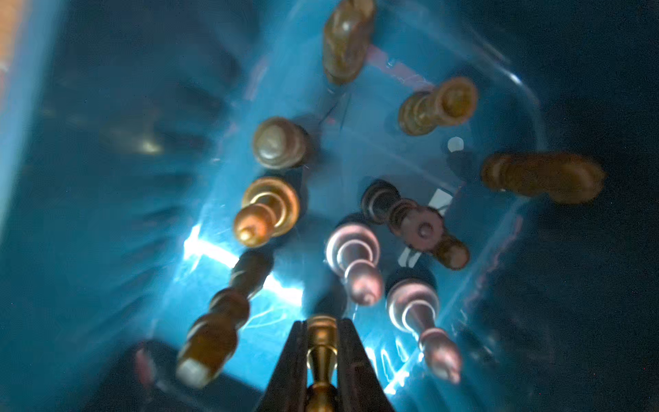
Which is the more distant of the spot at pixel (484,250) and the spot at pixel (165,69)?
The spot at pixel (484,250)
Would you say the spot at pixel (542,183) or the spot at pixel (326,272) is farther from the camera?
The spot at pixel (326,272)
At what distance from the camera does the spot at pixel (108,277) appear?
8.3 cm
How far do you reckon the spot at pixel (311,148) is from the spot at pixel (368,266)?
5.5 cm
